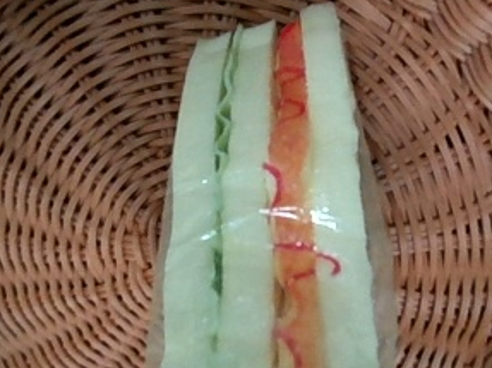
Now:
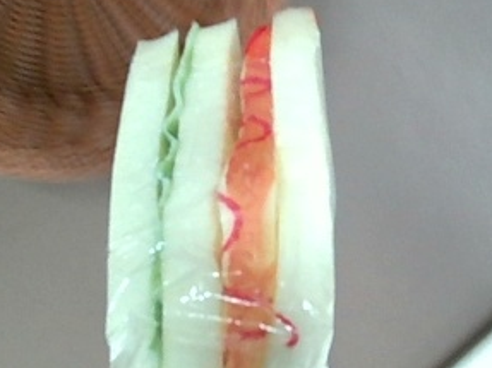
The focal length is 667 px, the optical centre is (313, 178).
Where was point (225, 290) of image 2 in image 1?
moved
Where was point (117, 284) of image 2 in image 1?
moved
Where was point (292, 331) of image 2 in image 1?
moved
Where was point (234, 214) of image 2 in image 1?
moved
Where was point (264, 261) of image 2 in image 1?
moved
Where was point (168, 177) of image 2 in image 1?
moved
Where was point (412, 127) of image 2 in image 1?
out of view
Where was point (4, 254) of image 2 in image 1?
out of view
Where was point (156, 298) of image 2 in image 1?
moved
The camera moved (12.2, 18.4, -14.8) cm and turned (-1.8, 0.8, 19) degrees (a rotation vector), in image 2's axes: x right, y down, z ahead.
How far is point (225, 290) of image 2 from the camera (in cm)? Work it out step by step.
In image 1: it moved, so can't triangulate
Depth ≈ 12.9 cm
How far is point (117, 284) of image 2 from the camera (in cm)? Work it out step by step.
In image 1: it moved, so can't triangulate
Depth ≈ 13.1 cm
